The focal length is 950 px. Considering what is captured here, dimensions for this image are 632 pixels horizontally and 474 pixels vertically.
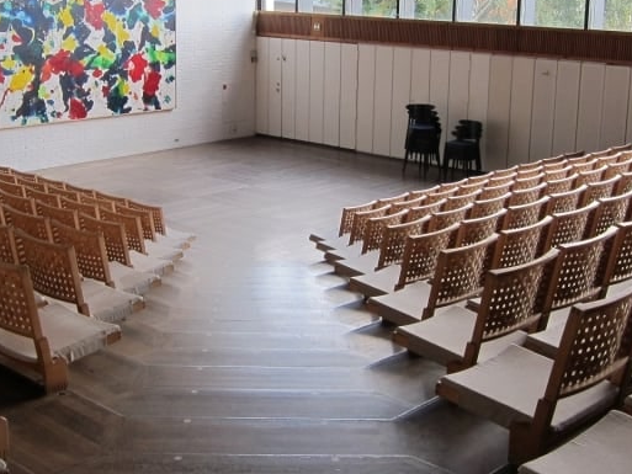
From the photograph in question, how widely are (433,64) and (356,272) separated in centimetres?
661

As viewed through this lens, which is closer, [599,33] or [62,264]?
[62,264]

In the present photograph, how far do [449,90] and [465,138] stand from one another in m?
0.84

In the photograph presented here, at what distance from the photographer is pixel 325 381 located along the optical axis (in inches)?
182

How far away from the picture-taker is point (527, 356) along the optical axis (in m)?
3.82

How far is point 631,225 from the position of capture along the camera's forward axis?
4.66 meters

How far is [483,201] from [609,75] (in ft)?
19.8

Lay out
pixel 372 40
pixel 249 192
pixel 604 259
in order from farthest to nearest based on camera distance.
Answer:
pixel 372 40 → pixel 249 192 → pixel 604 259

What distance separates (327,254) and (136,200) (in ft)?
11.9

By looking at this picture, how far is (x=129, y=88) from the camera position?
13357mm

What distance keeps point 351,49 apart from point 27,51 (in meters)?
4.75

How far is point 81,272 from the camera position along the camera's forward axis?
561 cm

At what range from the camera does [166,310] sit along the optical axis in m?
6.09

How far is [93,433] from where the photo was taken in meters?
3.81

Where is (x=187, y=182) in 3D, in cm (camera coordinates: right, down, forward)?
(-162, -69, 1187)

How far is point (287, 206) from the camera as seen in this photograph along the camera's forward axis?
1060 cm

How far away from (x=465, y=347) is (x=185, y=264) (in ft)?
13.4

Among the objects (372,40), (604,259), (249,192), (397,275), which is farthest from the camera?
(372,40)

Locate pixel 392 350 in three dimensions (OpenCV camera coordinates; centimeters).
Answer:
(40, 60, 516)

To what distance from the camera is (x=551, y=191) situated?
688cm

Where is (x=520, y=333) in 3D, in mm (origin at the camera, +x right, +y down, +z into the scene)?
(912, 426, 4346)

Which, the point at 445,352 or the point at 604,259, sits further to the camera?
the point at 604,259

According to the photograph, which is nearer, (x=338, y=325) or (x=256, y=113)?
(x=338, y=325)
